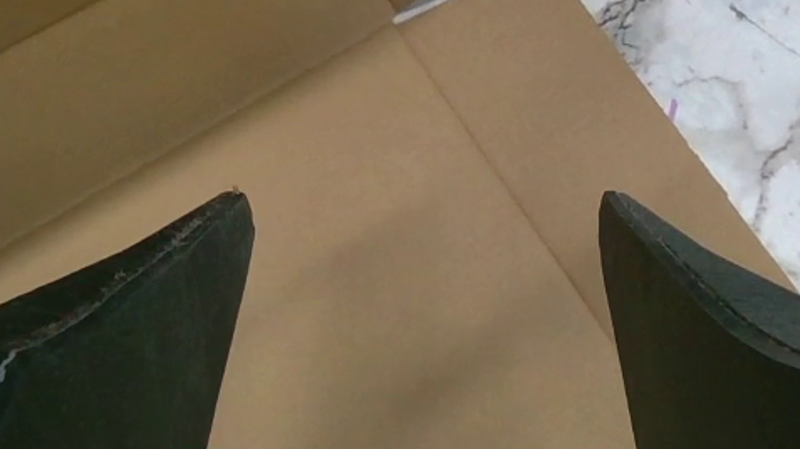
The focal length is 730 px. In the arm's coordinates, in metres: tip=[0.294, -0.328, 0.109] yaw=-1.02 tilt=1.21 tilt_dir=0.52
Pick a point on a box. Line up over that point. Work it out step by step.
Box: at (77, 37)
Spot straight below the gripper: (411, 268)
Offset right in the picture ≈ -0.116 m
Offset up in the picture ≈ 0.077 m
Picture right, in the arm's axes = (cos(yaw), sin(yaw)) = (cos(-1.02), sin(-1.02)) = (0.523, -0.852)
Picture up, in the arm's axes = (-sin(yaw), cos(yaw)) = (0.852, 0.523)
Move = offset right × picture right + offset up × picture up = -0.116 × (0.523, -0.852) + 0.077 × (0.852, 0.523) = (0.005, 0.139) m
Target = tip + move = (0.294, -0.328) + (0.005, 0.139) = (0.299, -0.189) m
Distance to move = √(0.005² + 0.139²) = 0.139 m
Already lined up (within 0.02 m)? 0.139 ≥ 0.02, so no
